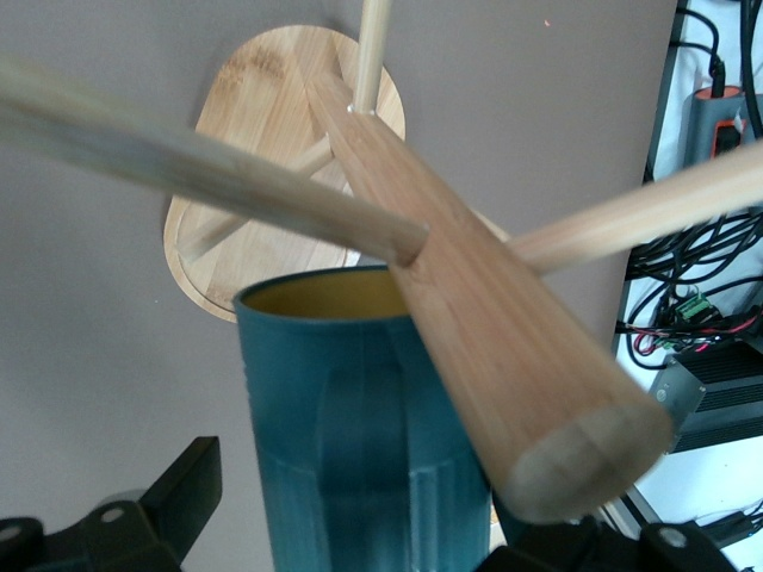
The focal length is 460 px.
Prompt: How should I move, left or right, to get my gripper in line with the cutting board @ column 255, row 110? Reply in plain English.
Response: From what I can see, left.

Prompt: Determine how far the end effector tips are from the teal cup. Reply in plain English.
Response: Looks like 0.07 meters.

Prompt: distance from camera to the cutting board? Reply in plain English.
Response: It's roughly 0.28 meters from the lens.

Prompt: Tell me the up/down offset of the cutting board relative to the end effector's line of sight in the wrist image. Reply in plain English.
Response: Nudge it 0.16 meters up.

